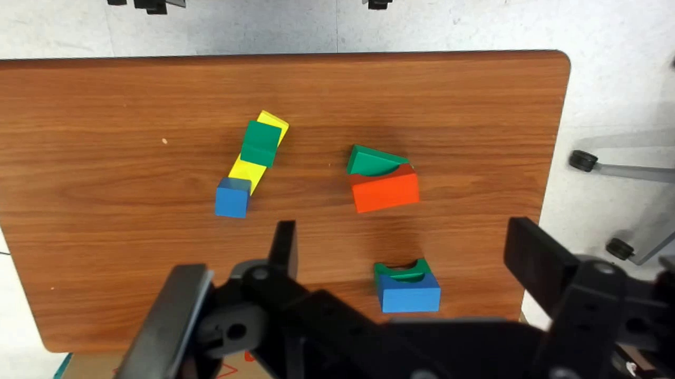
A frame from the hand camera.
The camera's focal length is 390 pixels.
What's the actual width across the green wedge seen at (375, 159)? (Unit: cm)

2.6

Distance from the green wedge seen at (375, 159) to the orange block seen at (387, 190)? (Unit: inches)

1.3

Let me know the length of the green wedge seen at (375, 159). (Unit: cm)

4.7

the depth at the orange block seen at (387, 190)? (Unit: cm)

37.5

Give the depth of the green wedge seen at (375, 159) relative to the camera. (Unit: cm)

38.4

